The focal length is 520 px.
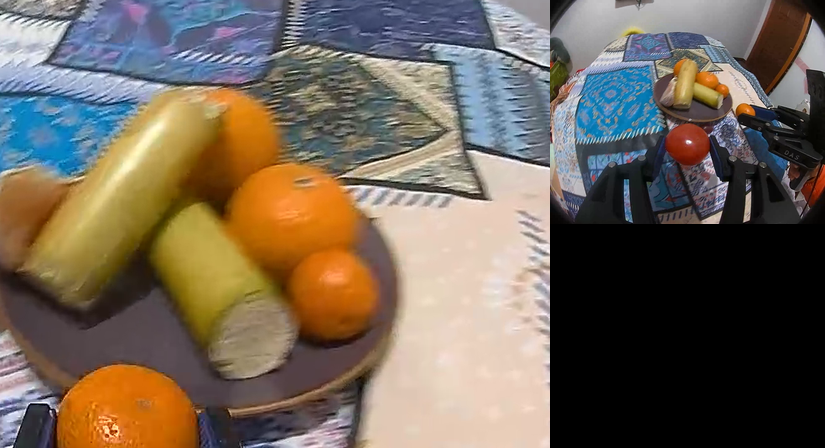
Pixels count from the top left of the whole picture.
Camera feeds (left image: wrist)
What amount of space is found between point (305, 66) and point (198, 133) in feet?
0.750

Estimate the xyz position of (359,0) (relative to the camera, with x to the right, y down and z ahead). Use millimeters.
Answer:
(101, -232, 508)

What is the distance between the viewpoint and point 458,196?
31.4 cm

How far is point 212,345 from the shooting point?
18.6cm

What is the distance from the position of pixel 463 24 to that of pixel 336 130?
229 millimetres

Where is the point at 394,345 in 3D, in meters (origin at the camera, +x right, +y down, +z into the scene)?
(0.057, 0.053, 0.232)

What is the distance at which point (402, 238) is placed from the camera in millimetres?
283

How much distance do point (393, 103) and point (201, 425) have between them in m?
0.345

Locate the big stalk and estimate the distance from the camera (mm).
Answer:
[127,197], 207 mm

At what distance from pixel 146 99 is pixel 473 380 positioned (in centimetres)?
32.0

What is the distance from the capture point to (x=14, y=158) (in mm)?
318

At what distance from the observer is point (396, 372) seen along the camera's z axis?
221 millimetres

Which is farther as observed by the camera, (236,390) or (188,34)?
(188,34)

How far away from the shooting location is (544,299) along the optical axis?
25.5 cm

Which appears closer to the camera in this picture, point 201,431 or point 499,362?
point 201,431

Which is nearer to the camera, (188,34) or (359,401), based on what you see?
(359,401)

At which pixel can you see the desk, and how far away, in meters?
(514,278), 0.264 meters

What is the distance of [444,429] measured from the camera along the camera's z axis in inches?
7.92

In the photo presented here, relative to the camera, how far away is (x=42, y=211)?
0.677 ft
